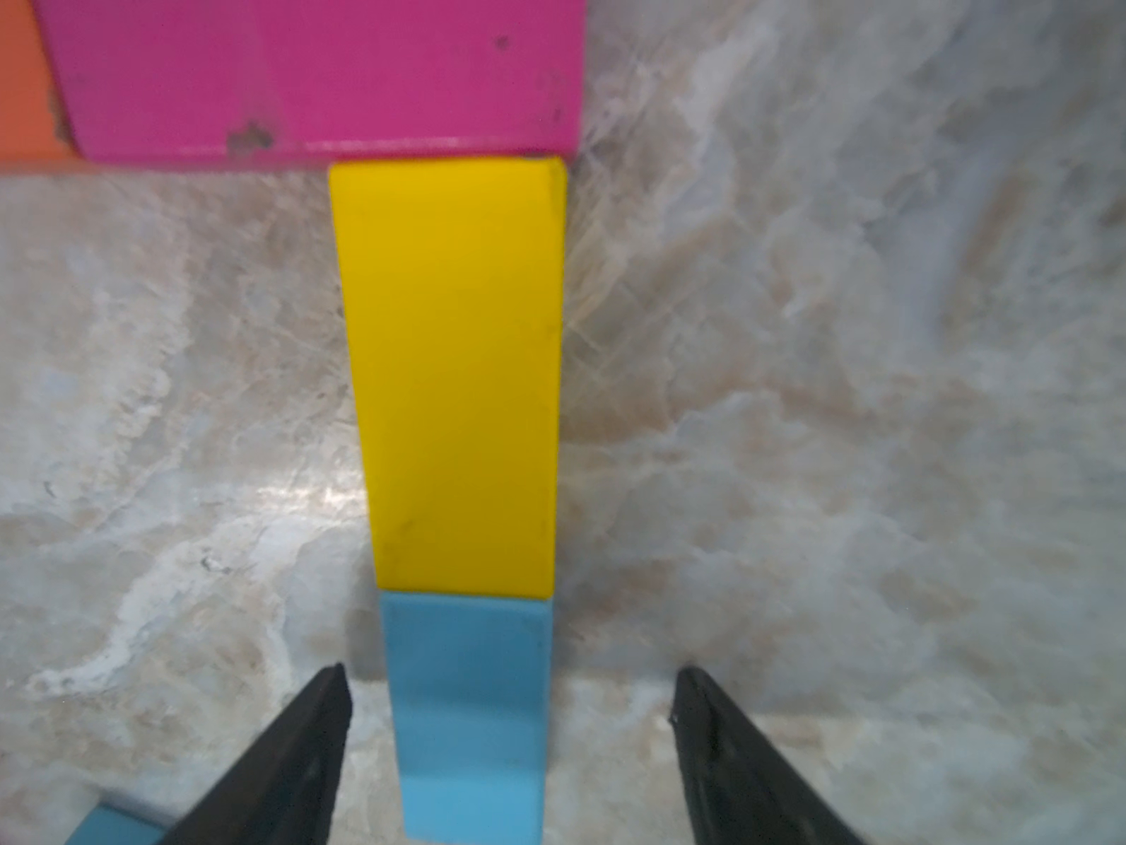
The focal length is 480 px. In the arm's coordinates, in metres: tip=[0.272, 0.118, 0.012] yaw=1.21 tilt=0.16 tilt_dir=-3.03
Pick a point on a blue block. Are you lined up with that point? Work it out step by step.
Blue block: at (468, 728)
Where the gripper would land: (522, 695)
Offset right in the image ≈ -0.009 m
Offset up in the image ≈ 0.001 m
Image right, in the arm's axes = (cos(yaw), sin(yaw)) = (cos(1.21), sin(1.21)) = (0.353, 0.936)
Image up, in the arm's axes = (-sin(yaw), cos(yaw)) = (-0.936, 0.353)
Move = offset right * image right + offset up * image up = -0.009 * (0.353, 0.936) + 0.001 * (-0.936, 0.353) = (-0.004, -0.008) m
Goal = tip + move = (0.272, 0.118) + (-0.004, -0.008) = (0.268, 0.110) m
Distance to move = sqrt((-0.004)^2 + (-0.008)^2) = 0.009 m
Lined up (within 0.02 m)? 0.009 < 0.02, so yes
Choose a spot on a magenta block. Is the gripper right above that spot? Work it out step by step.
Magenta block: at (311, 73)
Where the gripper would land: (522, 695)
Offset right in the image ≈ -0.025 m
Offset up in the image ≈ 0.097 m
Image right, in the arm's axes = (cos(yaw), sin(yaw)) = (cos(1.21), sin(1.21)) = (0.353, 0.936)
Image up, in the arm's axes = (-sin(yaw), cos(yaw)) = (-0.936, 0.353)
Move = offset right * image right + offset up * image up = -0.025 * (0.353, 0.936) + 0.097 * (-0.936, 0.353) = (-0.100, 0.011) m
Goal = tip + move = (0.272, 0.118) + (-0.100, 0.011) = (0.172, 0.129) m
Distance to move = sqrt((-0.100)^2 + 0.011^2) = 0.101 m
Lined up (within 0.02 m)? 0.101 >= 0.02, so no
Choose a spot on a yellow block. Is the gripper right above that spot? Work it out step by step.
Yellow block: at (458, 366)
Where the gripper would land: (522, 695)
Offset right in the image ≈ -0.008 m
Offset up in the image ≈ 0.064 m
Image right, in the arm's axes = (cos(yaw), sin(yaw)) = (cos(1.21), sin(1.21)) = (0.353, 0.936)
Image up, in the arm's axes = (-sin(yaw), cos(yaw)) = (-0.936, 0.353)
Move = offset right * image right + offset up * image up = -0.008 * (0.353, 0.936) + 0.064 * (-0.936, 0.353) = (-0.063, 0.015) m
Goal = tip + move = (0.272, 0.118) + (-0.063, 0.015) = (0.209, 0.133) m
Distance to move = sqrt((-0.063)^2 + 0.015^2) = 0.065 m
Lined up (within 0.02 m)? 0.065 >= 0.02, so no
